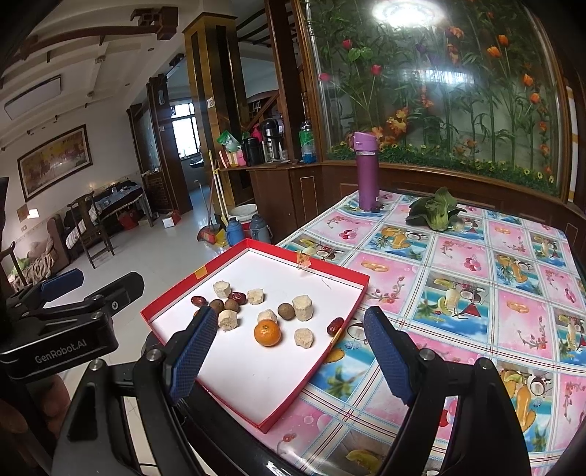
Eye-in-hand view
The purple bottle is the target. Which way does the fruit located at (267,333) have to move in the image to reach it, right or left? right
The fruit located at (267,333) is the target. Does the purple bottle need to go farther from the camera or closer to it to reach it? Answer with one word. closer
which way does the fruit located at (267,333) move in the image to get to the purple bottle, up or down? up
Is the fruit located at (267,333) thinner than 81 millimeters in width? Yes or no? yes
